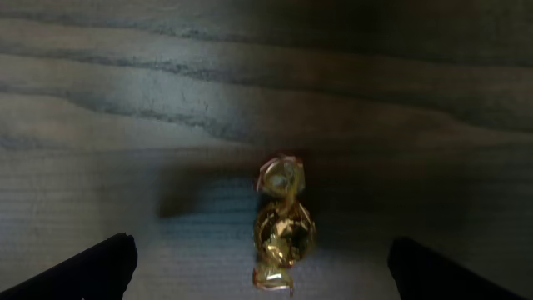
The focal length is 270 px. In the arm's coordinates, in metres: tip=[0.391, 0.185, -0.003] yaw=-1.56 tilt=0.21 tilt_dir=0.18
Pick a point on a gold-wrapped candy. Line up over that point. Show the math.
Gold-wrapped candy: at (283, 225)
Where the gripper would land: (265, 236)
Error right in the image ≈ 0.006 m
Error up in the image ≈ 0.006 m
Image right, in the arm's axes = (cos(yaw), sin(yaw)) = (cos(-1.56), sin(-1.56)) = (0.011, -1.000)
Image up, in the arm's axes = (-sin(yaw), cos(yaw)) = (1.000, 0.011)
Move = error right · image right + error up · image up = 0.006 · (0.011, -1.000) + 0.006 · (1.000, 0.011) = (0.006, -0.006) m
New position = tip + move = (0.391, 0.185) + (0.006, -0.006) = (0.397, 0.179) m
Distance to move = √(0.006² + (-0.006)²) = 0.008 m
Lined up before the move (within 0.02 m)? 0.008 < 0.02, so yes
